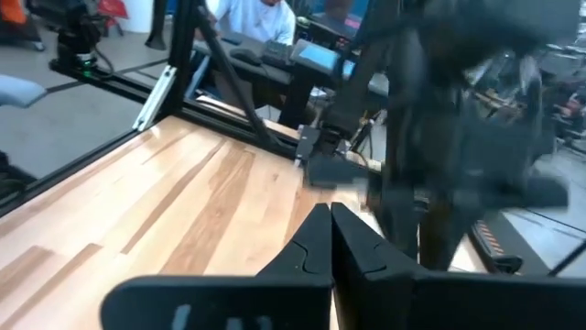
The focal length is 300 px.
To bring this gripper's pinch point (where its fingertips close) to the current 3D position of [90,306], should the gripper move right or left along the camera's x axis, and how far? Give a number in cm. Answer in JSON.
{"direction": "left", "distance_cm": 3.5}

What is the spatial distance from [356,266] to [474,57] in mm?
160

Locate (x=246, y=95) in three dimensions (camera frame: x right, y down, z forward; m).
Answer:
(-0.111, -0.159, 0.660)

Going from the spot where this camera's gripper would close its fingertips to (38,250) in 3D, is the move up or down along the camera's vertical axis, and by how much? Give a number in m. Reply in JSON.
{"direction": "down", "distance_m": 0.072}

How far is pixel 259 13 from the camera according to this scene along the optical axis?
176.4 centimetres

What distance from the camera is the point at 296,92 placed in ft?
3.51

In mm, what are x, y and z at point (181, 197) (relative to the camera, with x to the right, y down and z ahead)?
(-180, 48, 463)

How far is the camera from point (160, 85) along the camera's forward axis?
2.001ft

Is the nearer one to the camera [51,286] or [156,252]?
[51,286]

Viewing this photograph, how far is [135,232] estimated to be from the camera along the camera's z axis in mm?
378

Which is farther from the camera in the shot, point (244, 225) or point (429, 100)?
point (244, 225)

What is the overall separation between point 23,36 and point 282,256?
137.20 inches

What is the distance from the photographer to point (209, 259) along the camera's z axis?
38.1cm

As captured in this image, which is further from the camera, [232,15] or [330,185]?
[232,15]

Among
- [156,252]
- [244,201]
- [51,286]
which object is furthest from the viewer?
[244,201]

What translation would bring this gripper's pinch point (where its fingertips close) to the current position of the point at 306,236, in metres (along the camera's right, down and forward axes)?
(-0.008, -0.001, -0.034)

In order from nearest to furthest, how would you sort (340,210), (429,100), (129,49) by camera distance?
(340,210) < (429,100) < (129,49)

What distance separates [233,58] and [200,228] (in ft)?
2.60

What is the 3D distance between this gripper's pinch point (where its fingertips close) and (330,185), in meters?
0.09

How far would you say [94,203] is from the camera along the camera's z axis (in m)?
0.39

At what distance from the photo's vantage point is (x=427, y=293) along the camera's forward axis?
40 millimetres

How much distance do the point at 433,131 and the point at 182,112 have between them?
605mm

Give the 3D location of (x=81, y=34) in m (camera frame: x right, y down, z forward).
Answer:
(-0.461, -0.284, 0.627)

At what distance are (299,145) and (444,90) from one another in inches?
20.52

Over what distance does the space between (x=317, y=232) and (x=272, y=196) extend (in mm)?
472

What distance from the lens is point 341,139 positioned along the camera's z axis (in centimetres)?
67.2

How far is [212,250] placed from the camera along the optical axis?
0.40m
